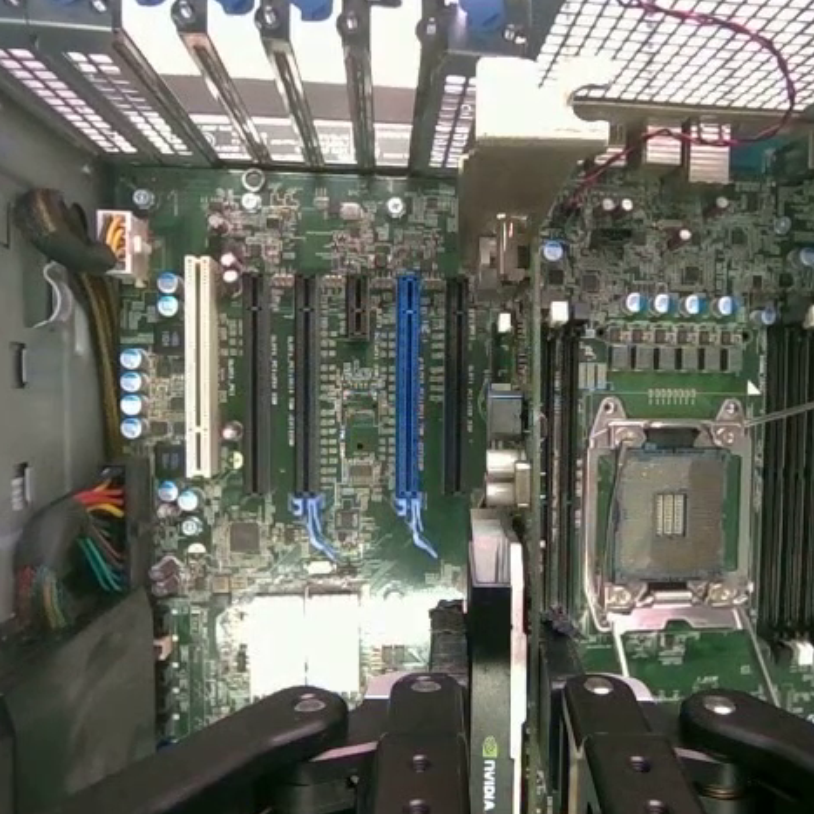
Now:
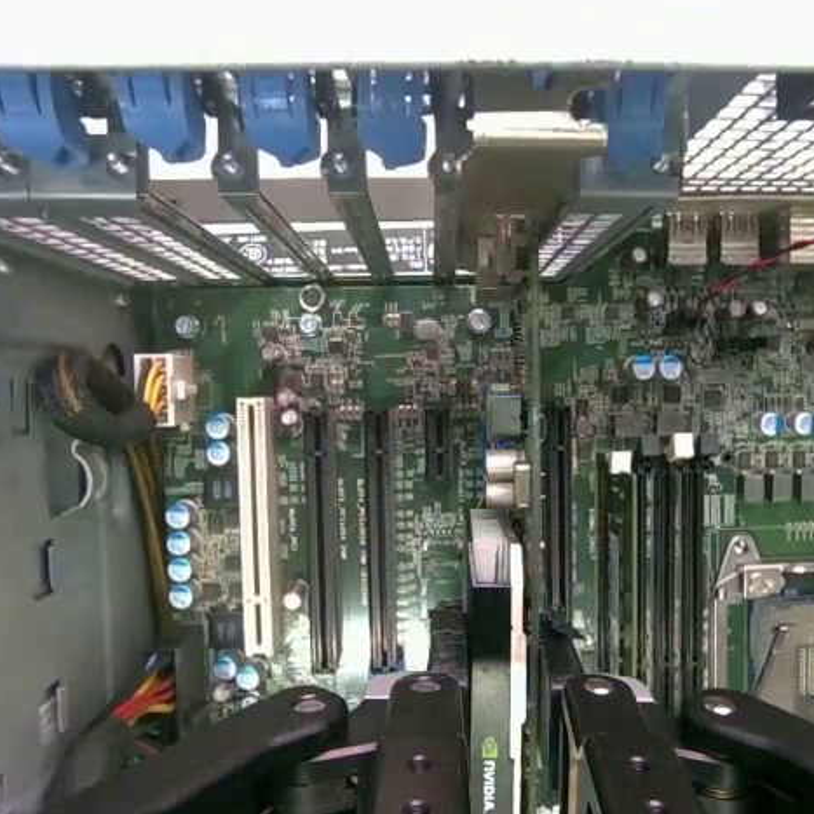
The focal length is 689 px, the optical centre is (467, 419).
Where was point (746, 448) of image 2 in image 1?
[616, 325]
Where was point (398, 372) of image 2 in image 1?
[325, 247]
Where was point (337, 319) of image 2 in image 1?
[274, 200]
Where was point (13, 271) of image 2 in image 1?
[2, 109]
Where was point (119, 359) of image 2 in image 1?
[83, 217]
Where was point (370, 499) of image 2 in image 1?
[298, 352]
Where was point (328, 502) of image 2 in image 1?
[262, 352]
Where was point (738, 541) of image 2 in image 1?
[608, 402]
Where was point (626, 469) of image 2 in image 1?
[509, 327]
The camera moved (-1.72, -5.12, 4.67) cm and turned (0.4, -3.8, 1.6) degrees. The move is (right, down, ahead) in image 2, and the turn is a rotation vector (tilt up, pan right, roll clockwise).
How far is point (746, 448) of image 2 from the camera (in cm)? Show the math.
Match in image 1: (616, 325)
Lens distortion: small
Corrected for the turn = (616, 325) rotated by (-0.4, 3.8, -1.6) degrees = (662, 324)
Shift in y = 324 − 448 = -124 px
Pixels from centre = 324 − 419 = -95 px
Depth = (focal length × move down − pixels from centre × move ahead) ÷ shift = (689 × (-5.12) − (-95) × 4.67) ÷ (-124) = (-3527.68 − (-443.65)) ÷ (-124) = -3084.03 ÷ (-124) = 24.9 cm
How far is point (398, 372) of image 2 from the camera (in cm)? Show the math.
Match in image 1: (325, 247)
Lens distortion: small
Corrected for the turn = (325, 247) rotated by (-0.4, 3.8, -1.6) degrees = (368, 257)
Shift in y = 257 − 372 = -115 px
Pixels from centre = 257 − 419 = -162 px
Depth = (focal length × move down − pixels from centre × move ahead) ÷ shift = (689 × (-5.12) − (-162) × 4.67) ÷ (-115) = (-3527.68 − (-756.54)) ÷ (-115) = -2771.14 ÷ (-115) = 24.1 cm
